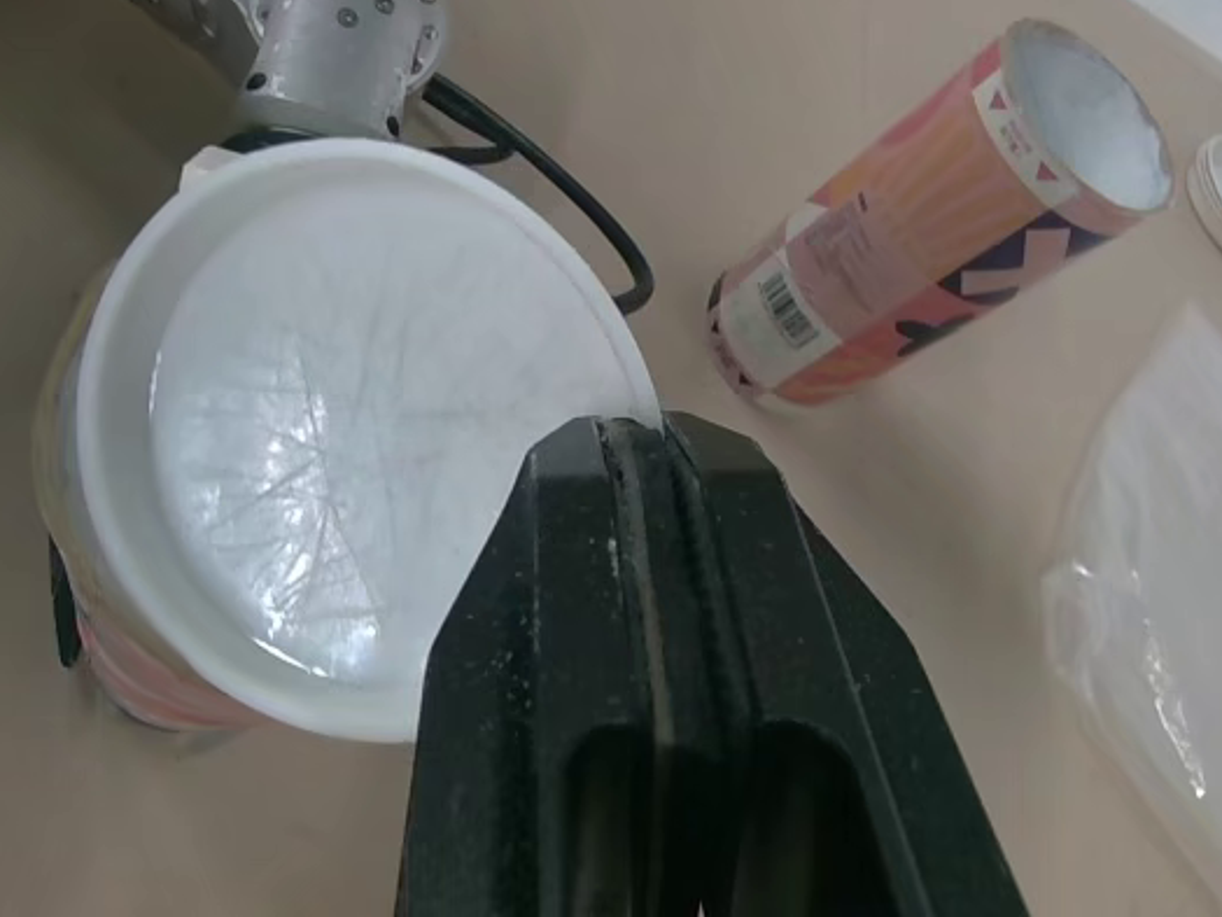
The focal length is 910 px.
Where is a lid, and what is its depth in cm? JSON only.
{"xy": [336, 344], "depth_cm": 11.2}
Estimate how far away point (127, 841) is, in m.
0.208
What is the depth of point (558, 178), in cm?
32.7
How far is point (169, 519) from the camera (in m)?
0.106
